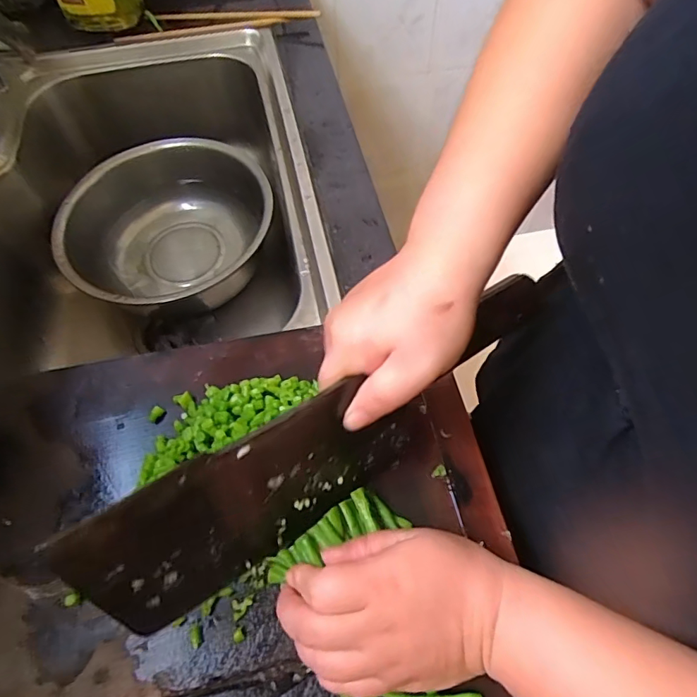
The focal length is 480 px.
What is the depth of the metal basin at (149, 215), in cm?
67.2
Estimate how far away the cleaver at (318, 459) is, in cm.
28.3
